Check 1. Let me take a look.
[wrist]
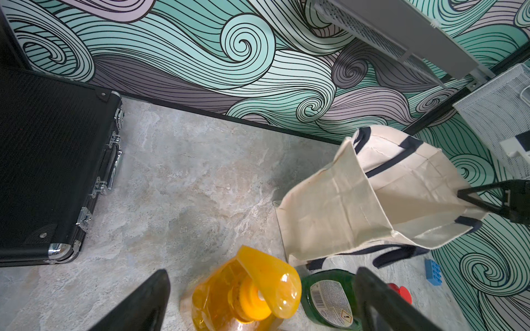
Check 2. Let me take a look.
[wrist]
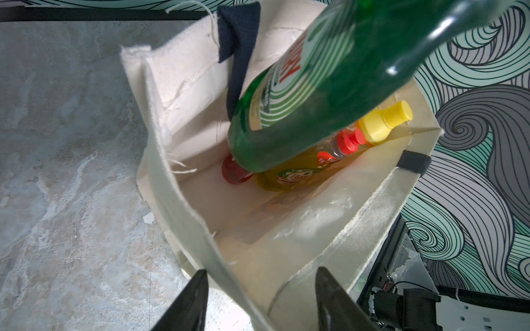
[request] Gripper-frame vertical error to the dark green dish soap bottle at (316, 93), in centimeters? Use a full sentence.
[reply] Measured in the wrist cam image, the dark green dish soap bottle at (316, 93)'s vertical distance from the end effector's aim line is 7.7 cm up.
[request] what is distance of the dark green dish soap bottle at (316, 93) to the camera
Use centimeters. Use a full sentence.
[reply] Along the camera's viewing axis, the dark green dish soap bottle at (316, 93) is 9.8 cm out.
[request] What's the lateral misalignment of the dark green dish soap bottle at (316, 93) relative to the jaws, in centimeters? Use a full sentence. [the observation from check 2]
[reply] The lateral move that lines the hand up with the dark green dish soap bottle at (316, 93) is 2.9 cm right.
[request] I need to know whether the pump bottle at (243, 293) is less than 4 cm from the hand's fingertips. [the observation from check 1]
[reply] no
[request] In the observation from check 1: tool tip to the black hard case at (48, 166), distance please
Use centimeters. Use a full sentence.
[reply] The gap from the gripper tips to the black hard case at (48, 166) is around 36.5 cm.
